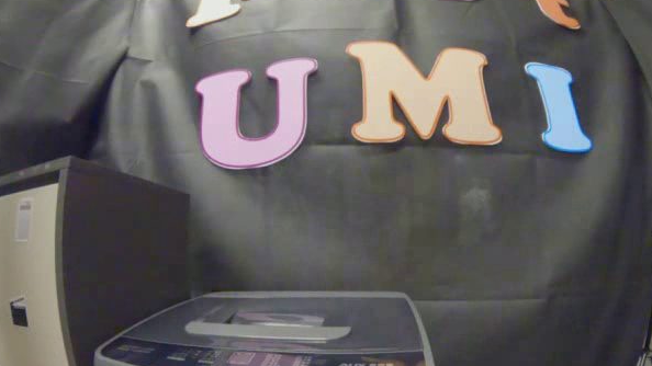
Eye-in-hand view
the tall cabinet near (58, 298) z distance from camera	0.30m
extra camera distance point (220, 112) compared to point (131, 205)	0.38m
estimated depth of point (640, 342)	0.62m
Euclidean point (362, 60)–point (335, 181)	0.33m
point (335, 181) camera depth	0.75m
point (362, 60) z-depth	0.78m
point (650, 176) z-depth	0.73m
range to point (121, 73)	0.87m
